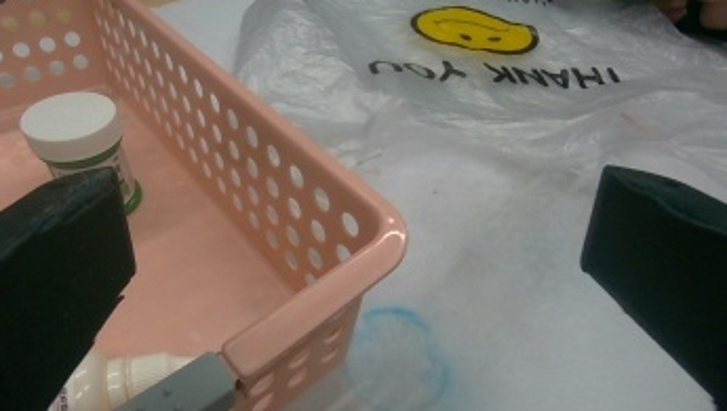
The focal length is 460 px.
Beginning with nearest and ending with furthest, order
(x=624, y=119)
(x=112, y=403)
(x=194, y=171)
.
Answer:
(x=112, y=403) → (x=194, y=171) → (x=624, y=119)

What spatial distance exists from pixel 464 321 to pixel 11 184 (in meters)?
0.25

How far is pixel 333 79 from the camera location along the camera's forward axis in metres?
0.35

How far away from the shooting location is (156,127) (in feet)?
0.88

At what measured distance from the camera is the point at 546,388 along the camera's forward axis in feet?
0.64

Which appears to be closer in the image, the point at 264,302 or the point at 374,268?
the point at 374,268

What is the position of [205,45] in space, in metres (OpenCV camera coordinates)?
(-0.135, -0.136, 0.383)

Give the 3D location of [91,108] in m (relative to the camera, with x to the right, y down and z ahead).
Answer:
(-0.127, -0.045, 0.206)

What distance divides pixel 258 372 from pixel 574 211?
0.756 feet

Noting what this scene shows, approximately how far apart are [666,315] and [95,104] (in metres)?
0.23

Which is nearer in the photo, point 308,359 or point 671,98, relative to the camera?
point 308,359

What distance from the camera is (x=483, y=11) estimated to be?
0.47m

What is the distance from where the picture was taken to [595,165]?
31.0 centimetres

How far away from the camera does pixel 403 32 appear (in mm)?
413

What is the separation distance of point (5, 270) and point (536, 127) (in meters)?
0.33

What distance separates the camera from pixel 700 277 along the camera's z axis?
6.5cm

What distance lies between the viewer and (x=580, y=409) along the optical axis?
19.1cm

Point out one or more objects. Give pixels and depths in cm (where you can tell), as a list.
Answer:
- white bottle (114, 378): 14.9 cm
- bluish ring (399, 355)
